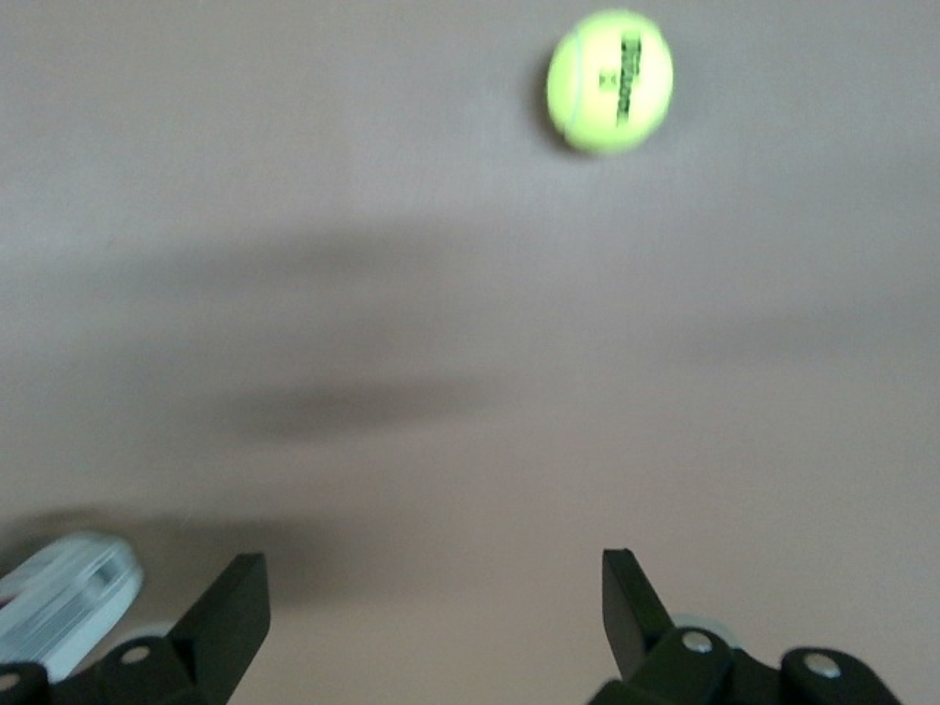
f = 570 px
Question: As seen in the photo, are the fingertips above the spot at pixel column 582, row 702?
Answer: Yes.

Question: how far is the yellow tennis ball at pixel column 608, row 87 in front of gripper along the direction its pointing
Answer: Estimated 15 cm.

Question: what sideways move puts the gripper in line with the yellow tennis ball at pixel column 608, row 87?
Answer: Close to 8 cm right.

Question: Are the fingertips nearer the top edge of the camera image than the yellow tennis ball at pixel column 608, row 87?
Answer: No.

